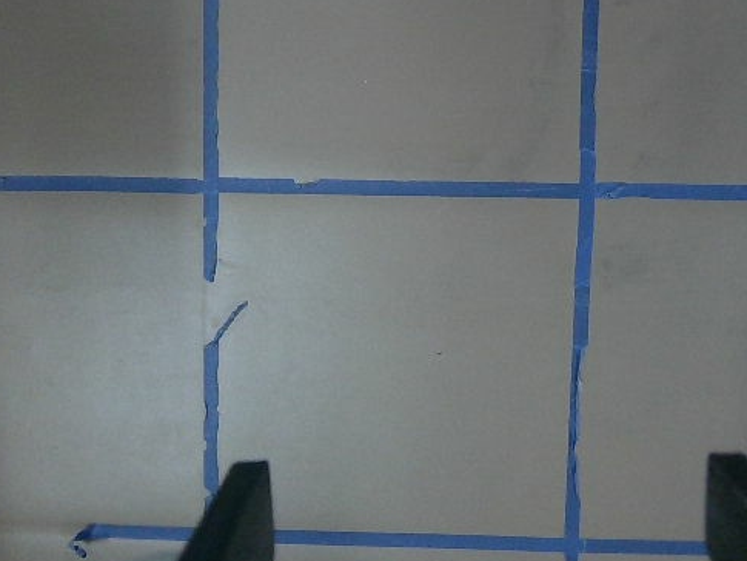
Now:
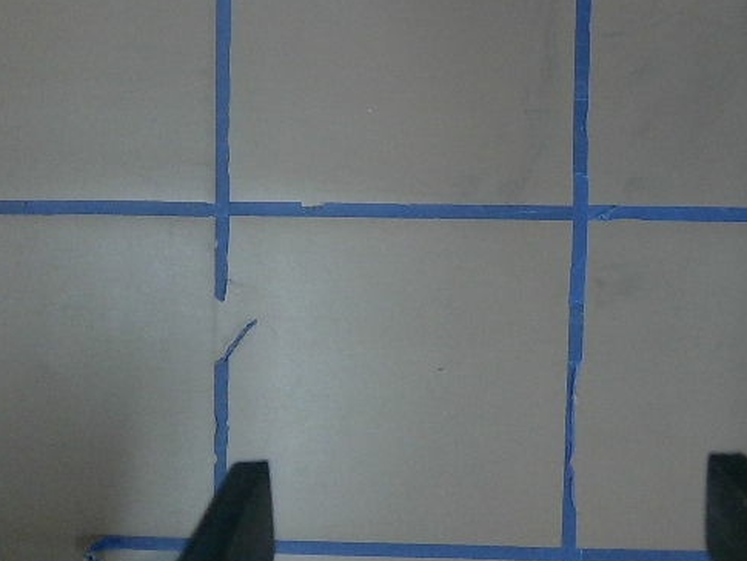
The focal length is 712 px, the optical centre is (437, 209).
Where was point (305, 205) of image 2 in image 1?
[299, 182]
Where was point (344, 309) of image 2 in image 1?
[339, 290]
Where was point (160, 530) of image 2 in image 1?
[149, 519]
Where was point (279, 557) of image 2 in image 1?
[277, 551]
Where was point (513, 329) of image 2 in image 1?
[516, 312]
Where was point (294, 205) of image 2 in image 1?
[287, 182]
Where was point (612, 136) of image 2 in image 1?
[621, 110]
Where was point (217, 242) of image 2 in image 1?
[206, 220]
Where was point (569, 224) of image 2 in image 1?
[575, 202]
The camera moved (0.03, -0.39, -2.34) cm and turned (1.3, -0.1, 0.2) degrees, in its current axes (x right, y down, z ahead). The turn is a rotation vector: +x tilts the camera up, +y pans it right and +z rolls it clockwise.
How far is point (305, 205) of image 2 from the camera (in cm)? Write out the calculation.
Same point in image 1: (299, 182)
Lens distortion: small
With the camera's turn undone = (299, 182) rotated by (-1.3, 0.1, -0.2) degrees = (300, 199)
Parallax in y = 199 - 205 = -6 px, too small to triangulate
Depth ≈ 49.4 cm
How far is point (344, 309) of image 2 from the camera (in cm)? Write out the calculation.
Same point in image 1: (339, 290)
Lens distortion: small
With the camera's turn undone = (339, 290) rotated by (-1.3, 0.1, -0.2) degrees = (340, 307)
Parallax in x = 340 - 344 = -4 px, too small to triangulate
Depth ≈ 49.8 cm
